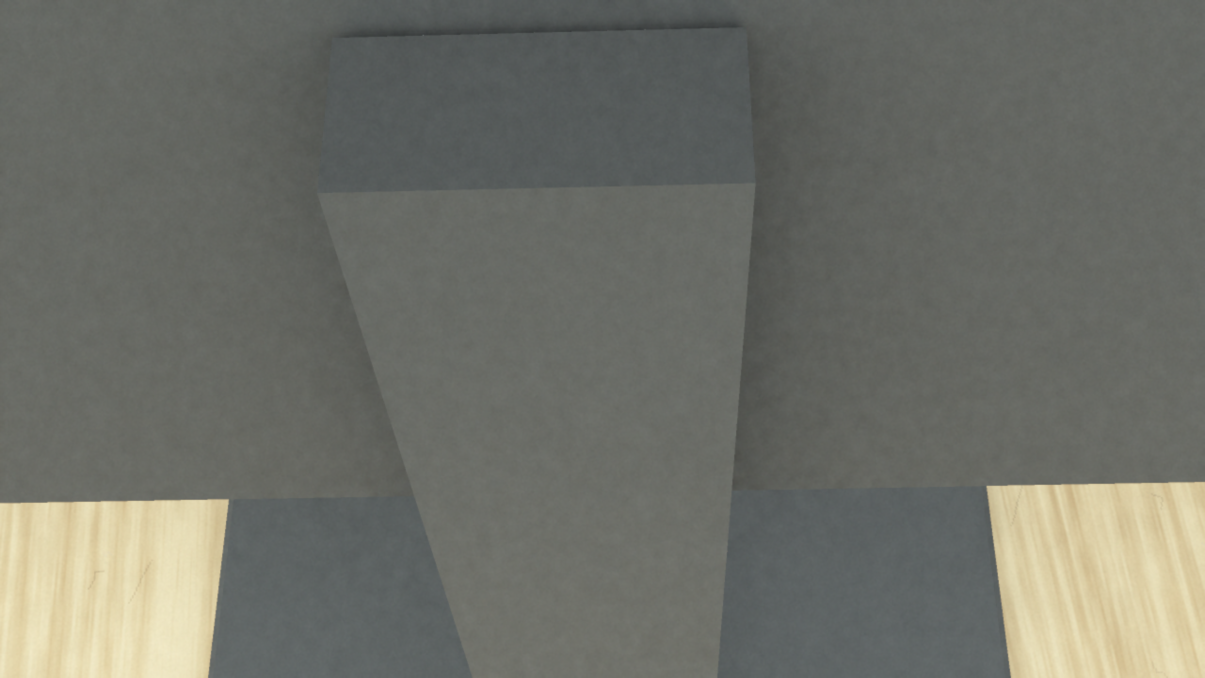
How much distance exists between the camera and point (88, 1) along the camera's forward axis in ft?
0.719

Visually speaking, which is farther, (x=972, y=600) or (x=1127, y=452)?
(x=972, y=600)

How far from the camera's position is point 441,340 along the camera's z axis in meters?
0.244

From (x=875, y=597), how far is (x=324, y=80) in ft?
0.921

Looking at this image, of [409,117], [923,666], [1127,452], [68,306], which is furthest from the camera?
[923,666]

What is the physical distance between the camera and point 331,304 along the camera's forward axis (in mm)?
286

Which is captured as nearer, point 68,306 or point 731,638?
point 68,306

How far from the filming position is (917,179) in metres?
0.255

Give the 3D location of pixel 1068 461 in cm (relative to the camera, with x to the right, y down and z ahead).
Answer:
(9.5, 2.5, 34.2)

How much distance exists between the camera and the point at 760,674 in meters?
0.456

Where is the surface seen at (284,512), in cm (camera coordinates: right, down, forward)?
(-9.2, 5.0, 48.5)

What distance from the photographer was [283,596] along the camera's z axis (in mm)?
472

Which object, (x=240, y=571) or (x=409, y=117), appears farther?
(x=240, y=571)

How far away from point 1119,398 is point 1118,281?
0.044 meters

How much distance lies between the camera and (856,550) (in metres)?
0.473

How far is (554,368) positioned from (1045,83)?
0.082 m

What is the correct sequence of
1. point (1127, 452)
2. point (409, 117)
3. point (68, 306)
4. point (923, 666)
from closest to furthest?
point (409, 117)
point (68, 306)
point (1127, 452)
point (923, 666)

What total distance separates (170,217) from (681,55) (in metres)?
0.091

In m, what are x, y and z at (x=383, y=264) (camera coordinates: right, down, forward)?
(-0.029, -0.010, 0.225)

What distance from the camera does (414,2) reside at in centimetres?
21.9

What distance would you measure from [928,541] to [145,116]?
0.295 metres

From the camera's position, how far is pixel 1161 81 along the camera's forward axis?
0.769 ft

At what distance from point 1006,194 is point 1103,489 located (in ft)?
0.839
